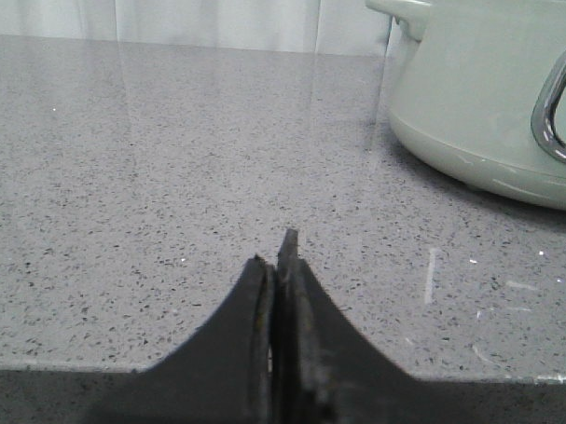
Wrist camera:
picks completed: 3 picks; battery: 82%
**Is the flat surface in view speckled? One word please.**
Yes

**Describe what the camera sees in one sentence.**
A speckled grey countertop with part of a pale green rounded pot-like object at the upper right and dark gripper fingers at the bottom.

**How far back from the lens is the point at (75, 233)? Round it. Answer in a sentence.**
I'd estimate 26 centimeters.

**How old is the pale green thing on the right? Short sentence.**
I can't tell its age from the photo.

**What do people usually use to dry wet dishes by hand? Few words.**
A dish towel

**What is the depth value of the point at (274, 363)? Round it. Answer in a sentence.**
I'd say 11 centimeters.

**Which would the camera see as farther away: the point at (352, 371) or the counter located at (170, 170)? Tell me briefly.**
Probably the counter located at (170, 170).

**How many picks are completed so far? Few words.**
3 picks

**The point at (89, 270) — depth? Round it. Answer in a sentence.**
I'd say 23 centimeters.

